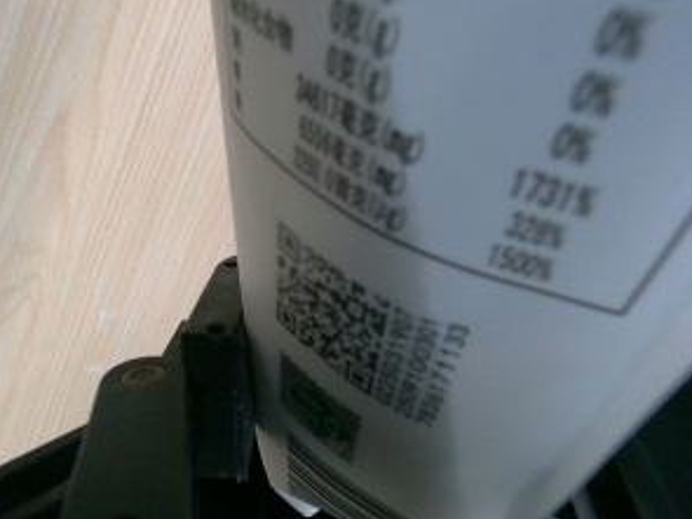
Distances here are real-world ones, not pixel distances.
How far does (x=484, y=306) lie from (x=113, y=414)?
47 millimetres

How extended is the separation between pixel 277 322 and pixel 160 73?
0.217 m

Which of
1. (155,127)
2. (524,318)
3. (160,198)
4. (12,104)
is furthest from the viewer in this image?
(160,198)

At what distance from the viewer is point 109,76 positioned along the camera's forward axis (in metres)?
0.209

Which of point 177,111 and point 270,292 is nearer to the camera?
point 270,292

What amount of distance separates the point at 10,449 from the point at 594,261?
1.042 feet

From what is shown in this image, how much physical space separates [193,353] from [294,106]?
4.4 centimetres

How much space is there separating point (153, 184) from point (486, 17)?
273 mm

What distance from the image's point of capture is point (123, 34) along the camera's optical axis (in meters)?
0.205

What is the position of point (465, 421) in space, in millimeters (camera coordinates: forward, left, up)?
(62, -14, -19)

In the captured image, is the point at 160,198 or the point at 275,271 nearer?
the point at 275,271

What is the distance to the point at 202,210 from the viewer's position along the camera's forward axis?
36.3 centimetres

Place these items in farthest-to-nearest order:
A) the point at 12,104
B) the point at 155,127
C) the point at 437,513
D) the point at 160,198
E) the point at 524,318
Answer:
the point at 160,198, the point at 155,127, the point at 12,104, the point at 437,513, the point at 524,318

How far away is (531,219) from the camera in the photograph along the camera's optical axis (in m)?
0.045

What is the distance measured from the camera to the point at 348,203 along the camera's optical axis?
0.050m

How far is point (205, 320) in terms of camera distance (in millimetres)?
79

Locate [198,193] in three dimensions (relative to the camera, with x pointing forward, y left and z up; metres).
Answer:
(0.343, 0.101, 0.045)

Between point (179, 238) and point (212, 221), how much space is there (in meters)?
0.046

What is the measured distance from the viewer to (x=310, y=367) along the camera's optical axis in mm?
67

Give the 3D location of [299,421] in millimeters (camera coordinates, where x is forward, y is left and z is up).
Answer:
(75, 7, -24)

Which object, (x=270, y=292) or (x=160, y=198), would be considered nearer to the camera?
(x=270, y=292)

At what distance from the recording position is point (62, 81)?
0.611 feet

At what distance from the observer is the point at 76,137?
207mm
